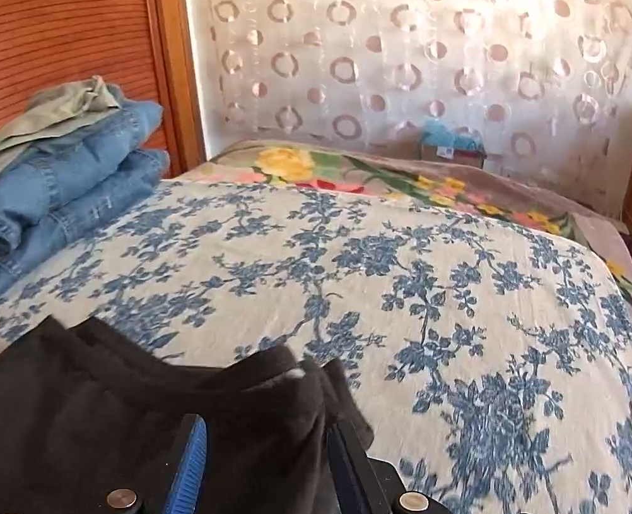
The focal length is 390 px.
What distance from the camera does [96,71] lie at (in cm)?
91.8

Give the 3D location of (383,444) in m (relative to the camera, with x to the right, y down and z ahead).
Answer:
(0.034, 0.086, 0.166)

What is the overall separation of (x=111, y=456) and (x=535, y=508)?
0.196 metres

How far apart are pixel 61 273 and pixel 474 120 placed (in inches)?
77.29

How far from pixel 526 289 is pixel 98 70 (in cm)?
117.5

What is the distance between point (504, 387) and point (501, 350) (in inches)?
1.24

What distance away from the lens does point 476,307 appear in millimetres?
254

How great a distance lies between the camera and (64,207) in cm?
32.1

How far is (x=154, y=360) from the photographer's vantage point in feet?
0.625

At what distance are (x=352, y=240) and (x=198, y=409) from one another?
0.212 metres

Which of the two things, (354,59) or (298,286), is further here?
(354,59)

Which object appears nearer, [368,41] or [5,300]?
[5,300]

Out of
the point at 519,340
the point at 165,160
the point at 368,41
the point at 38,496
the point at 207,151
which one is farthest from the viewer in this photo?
the point at 207,151

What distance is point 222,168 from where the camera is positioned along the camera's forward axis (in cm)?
126.9

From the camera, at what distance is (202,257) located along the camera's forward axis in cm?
31.0

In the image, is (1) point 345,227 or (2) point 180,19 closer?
(1) point 345,227

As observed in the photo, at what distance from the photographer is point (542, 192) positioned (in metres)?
1.184

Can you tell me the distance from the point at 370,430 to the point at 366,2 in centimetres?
204.6

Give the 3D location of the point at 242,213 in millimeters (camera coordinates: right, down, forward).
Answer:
(-71, -43, 378)

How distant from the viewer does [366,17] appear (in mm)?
1703

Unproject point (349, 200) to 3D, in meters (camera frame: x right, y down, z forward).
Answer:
(0.035, -0.058, 0.398)

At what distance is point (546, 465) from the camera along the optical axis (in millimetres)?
149

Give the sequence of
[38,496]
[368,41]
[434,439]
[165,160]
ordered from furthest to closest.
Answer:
[368,41] > [165,160] > [434,439] > [38,496]
